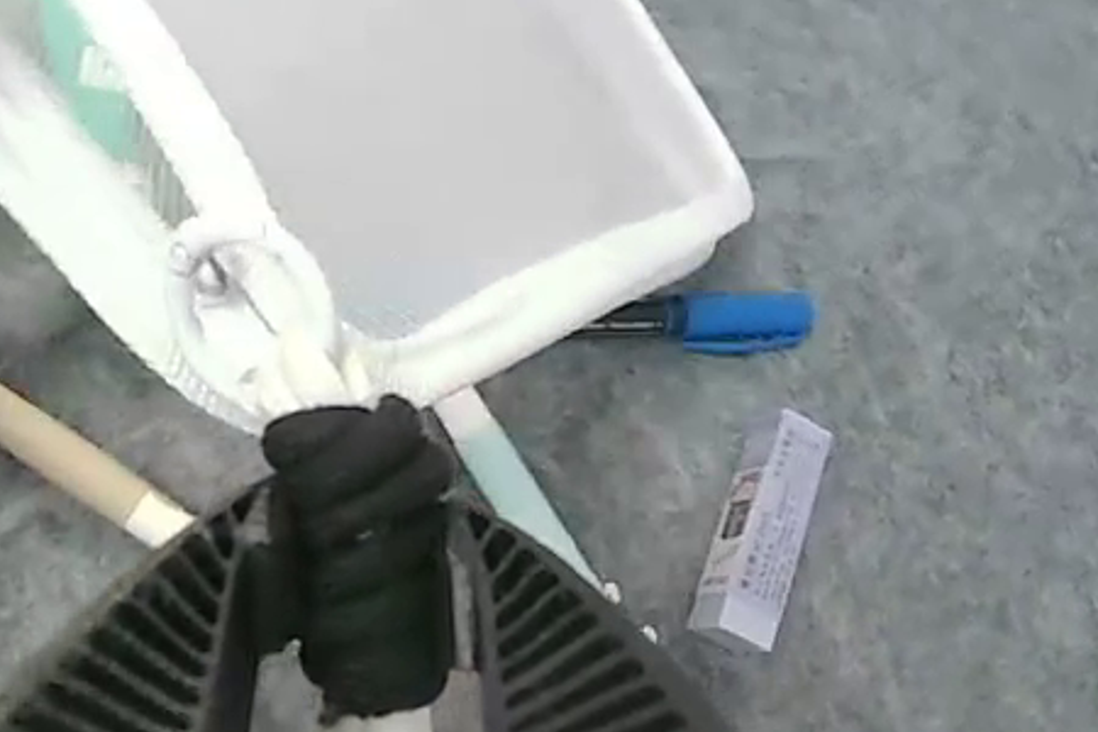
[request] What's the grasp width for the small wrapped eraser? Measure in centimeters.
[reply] 2.3
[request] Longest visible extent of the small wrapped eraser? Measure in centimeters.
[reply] 6.5
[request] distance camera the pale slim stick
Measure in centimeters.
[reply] 26.8
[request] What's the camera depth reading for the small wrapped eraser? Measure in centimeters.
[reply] 28.2
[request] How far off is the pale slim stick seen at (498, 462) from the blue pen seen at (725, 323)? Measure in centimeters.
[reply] 7.7
